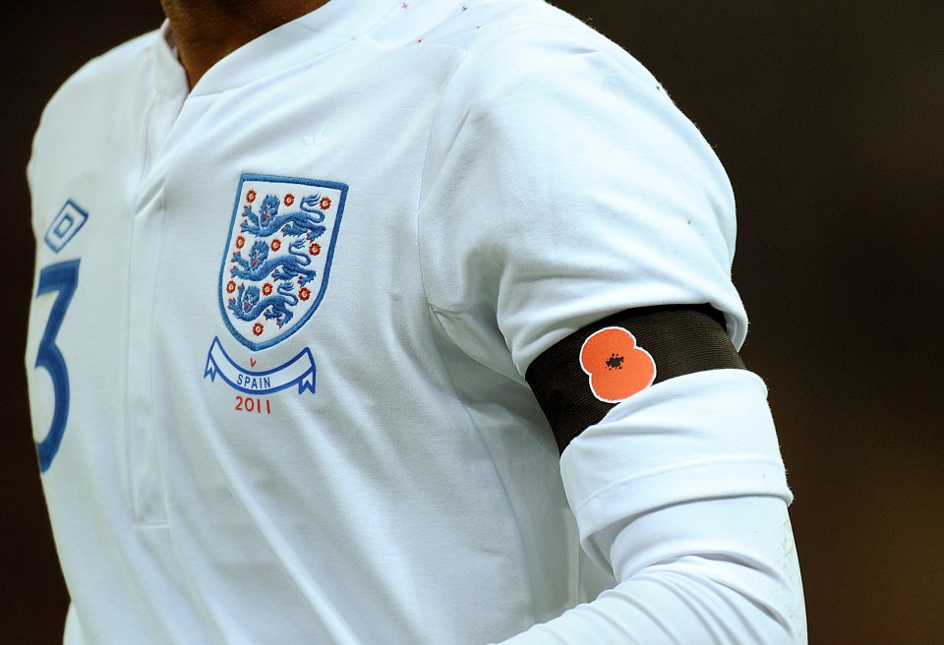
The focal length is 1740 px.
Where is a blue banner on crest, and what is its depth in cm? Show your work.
Position in the image: (261, 379)
Opposite edges: (206, 368), (314, 378)
Size in pixels = sqrt((314 - 206)^2 + (378 - 368)^2) = 108 px
Physical size: about 5.6 cm
Distance from the camera = focal length * physical size / size in pixels = 1740 * 5.6 / 108 = 90.2 cm
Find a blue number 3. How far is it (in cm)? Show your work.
Position in the image: (52, 354)
Opposite edges: (46, 470), (60, 263)
Size in pixels = sqrt((60 - 46)^2 + (470 - 263)^2) = 207 px
Physical size: about 12.4 cm
Distance from the camera = focal length * physical size / size in pixels = 1740 * 12.4 / 207 = 104.2 cm
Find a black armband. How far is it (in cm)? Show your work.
Position in the image: (625, 362)
Opposite edges: (537, 397), (724, 321)
Size in pixels = sqrt((724 - 537)^2 + (397 - 321)^2) = 202 px
Physical size: about 9.3 cm
Distance from the camera = focal length * physical size / size in pixels = 1740 * 9.3 / 202 = 80.1 cm
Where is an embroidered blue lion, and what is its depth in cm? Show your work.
Position in the image: (284, 220)
Opposite edges: (240, 222), (324, 217)
Size in pixels = sqrt((324 - 240)^2 + (222 - 217)^2) = 84 px
Physical size: about 4.4 cm
Distance from the camera = focal length * physical size / size in pixels = 1740 * 4.4 / 84 = 91.1 cm
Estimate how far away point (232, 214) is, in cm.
93.6
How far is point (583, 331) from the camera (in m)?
0.807
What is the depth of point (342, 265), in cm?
88.6
